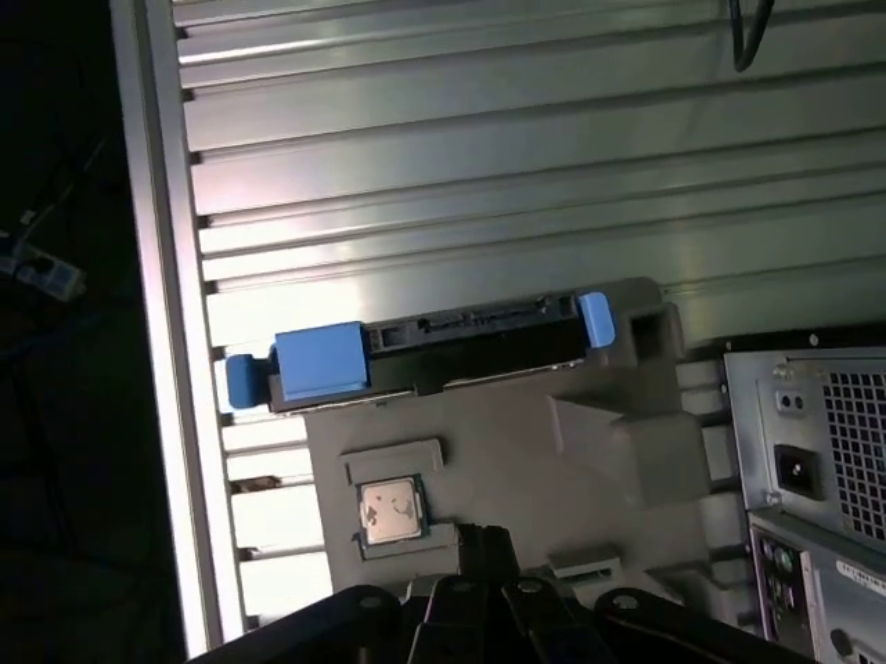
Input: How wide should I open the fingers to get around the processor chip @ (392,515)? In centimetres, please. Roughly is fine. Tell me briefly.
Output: The true width of the processor chip @ (392,515) is 3cm.
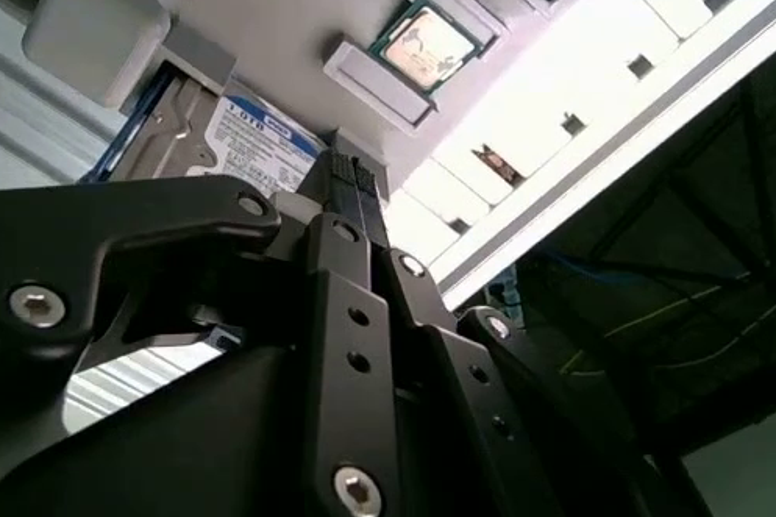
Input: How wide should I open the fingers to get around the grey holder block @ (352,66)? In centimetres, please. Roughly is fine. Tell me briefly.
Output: The true width of the grey holder block @ (352,66) is 2cm.
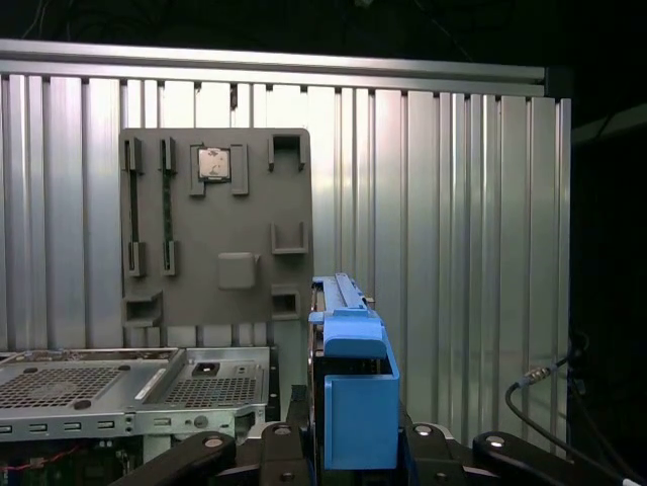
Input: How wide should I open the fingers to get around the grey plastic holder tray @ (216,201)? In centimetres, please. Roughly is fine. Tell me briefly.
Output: The true width of the grey plastic holder tray @ (216,201) is 20cm.
